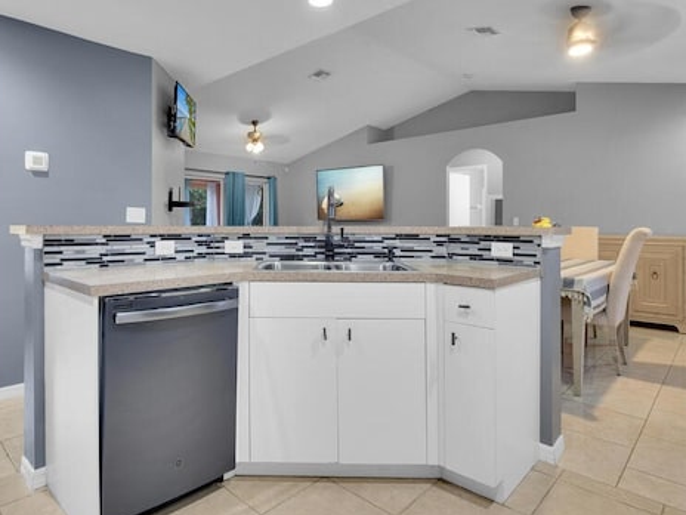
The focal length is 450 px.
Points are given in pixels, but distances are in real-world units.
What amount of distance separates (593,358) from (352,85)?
12.9 feet

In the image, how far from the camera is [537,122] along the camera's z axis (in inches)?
226

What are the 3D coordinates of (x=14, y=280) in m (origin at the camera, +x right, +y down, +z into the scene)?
(-2.08, 0.14, 2.64)

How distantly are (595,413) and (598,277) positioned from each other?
821mm

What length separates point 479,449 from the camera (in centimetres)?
183

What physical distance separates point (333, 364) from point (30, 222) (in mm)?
2215

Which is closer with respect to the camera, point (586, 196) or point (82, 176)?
point (82, 176)

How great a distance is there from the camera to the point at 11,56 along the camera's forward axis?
8.25 feet

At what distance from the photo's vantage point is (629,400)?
9.78 feet

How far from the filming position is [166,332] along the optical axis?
155cm

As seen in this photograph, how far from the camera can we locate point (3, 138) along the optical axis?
8.30 ft

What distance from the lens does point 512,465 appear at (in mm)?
1923

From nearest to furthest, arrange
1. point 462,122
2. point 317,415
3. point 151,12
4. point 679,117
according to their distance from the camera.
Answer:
point 317,415 < point 151,12 < point 679,117 < point 462,122

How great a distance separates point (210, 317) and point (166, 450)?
49cm

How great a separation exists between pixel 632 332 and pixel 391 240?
12.0 ft

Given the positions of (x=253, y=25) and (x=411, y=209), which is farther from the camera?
(x=411, y=209)

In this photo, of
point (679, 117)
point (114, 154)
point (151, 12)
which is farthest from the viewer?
point (679, 117)

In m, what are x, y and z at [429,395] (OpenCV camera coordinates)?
(0.33, 0.55, 1.89)

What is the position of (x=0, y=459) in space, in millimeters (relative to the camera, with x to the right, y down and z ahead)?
(-1571, 922, 1972)

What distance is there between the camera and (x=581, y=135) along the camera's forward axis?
5408mm

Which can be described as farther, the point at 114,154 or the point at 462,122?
the point at 462,122

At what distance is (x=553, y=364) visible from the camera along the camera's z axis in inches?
84.0

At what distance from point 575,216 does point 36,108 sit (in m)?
5.48
